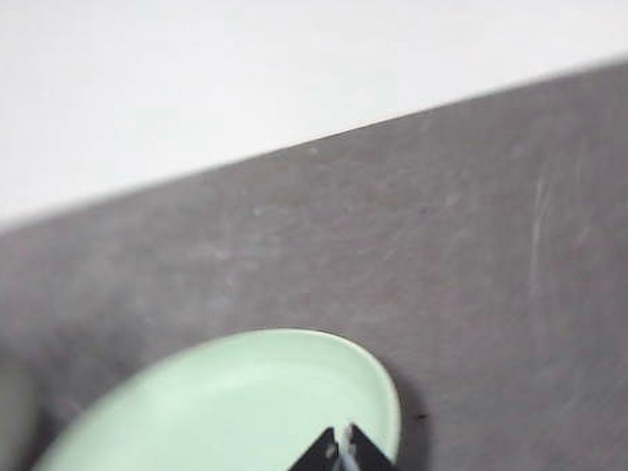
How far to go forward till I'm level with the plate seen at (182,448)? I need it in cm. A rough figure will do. 18 cm or so.
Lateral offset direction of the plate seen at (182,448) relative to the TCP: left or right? Pretty sure it's left.
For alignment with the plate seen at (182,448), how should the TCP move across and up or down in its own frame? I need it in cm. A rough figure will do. It's 9 cm to the left and 12 cm down.
